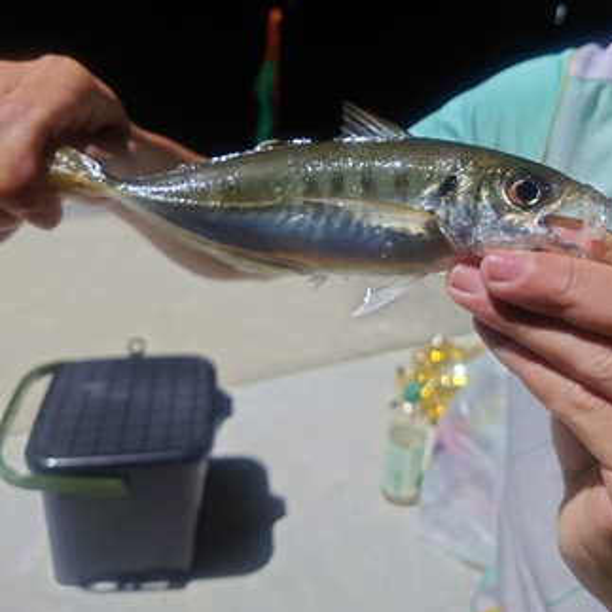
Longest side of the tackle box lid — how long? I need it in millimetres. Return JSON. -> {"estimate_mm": 230}
